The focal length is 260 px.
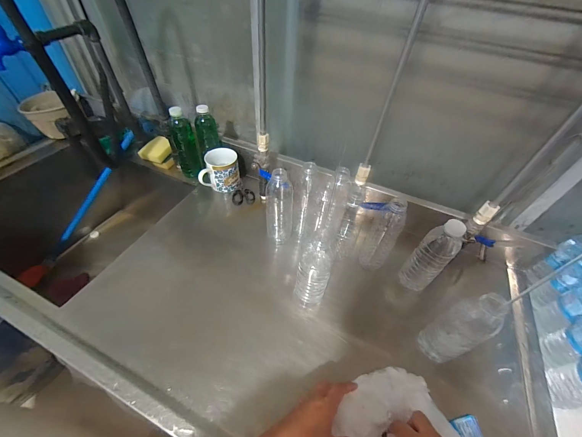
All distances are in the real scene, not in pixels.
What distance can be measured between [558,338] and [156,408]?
0.73 m

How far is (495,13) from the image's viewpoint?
0.60 meters

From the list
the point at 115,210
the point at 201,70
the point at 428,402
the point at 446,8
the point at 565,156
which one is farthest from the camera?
the point at 115,210

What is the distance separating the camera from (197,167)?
30.59 inches

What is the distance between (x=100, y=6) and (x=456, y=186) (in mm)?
1221

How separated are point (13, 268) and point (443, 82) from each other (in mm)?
1501

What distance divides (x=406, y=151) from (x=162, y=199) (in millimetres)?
1082

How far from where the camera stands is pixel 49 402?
0.99 meters

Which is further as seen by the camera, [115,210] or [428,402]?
[115,210]

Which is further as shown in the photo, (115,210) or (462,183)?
(115,210)

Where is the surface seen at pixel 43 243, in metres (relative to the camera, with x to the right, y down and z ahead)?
(-0.965, 0.096, 1.002)

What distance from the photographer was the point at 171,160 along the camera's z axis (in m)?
0.80

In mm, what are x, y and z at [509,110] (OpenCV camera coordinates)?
(578, -284, 677)

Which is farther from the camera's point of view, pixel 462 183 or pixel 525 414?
pixel 462 183

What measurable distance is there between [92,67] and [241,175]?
27.08 inches

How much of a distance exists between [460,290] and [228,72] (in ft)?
2.85

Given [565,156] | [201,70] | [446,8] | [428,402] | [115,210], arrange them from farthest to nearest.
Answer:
[115,210] → [201,70] → [446,8] → [565,156] → [428,402]

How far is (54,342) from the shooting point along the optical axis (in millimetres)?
479

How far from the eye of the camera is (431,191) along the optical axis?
690 mm

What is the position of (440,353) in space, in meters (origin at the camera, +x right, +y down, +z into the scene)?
(0.253, 0.228, 0.435)

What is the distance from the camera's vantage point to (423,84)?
70.8cm

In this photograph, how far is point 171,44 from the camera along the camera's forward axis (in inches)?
30.75

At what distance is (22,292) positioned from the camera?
514mm
